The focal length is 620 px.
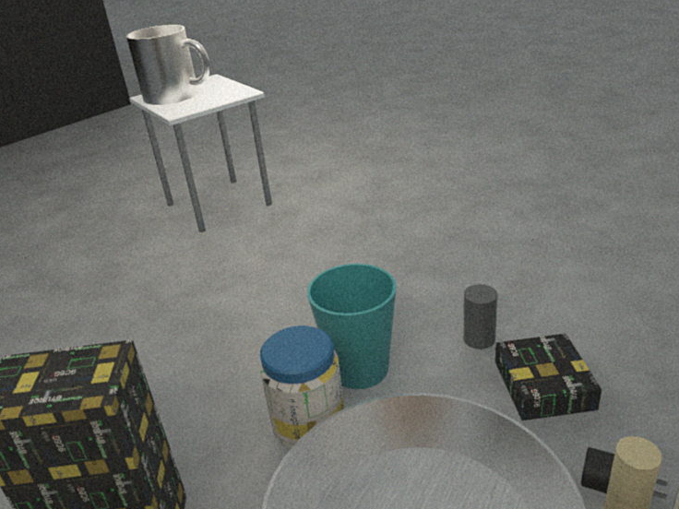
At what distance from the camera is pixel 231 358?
0.701 m

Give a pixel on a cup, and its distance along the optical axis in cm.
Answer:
(356, 330), 58.6 cm

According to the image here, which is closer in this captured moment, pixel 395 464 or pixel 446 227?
pixel 395 464

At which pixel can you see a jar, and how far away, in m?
[300,381], 0.529 m

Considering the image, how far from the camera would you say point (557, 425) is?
0.576m

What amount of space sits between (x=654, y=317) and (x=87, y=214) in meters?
0.866

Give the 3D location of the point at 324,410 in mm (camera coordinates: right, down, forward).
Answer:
(-13, 138, 552)

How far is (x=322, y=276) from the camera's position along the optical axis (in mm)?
637

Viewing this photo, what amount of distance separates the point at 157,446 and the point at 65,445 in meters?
0.082

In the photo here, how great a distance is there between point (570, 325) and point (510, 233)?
0.208 m

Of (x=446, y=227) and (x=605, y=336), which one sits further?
(x=446, y=227)

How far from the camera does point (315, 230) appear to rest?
36.70 inches

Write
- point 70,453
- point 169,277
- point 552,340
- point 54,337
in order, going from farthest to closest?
point 169,277, point 54,337, point 552,340, point 70,453

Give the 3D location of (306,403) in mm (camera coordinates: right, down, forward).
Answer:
(-28, 129, 539)

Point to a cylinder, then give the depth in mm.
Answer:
(631, 484), 442 mm

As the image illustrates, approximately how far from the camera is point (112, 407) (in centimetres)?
40.0

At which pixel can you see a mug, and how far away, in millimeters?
(165, 64), 883 millimeters

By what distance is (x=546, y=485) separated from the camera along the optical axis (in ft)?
1.615

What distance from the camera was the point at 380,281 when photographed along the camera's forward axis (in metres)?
0.638

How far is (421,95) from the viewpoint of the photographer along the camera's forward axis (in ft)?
4.649

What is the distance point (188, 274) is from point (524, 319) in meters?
0.447
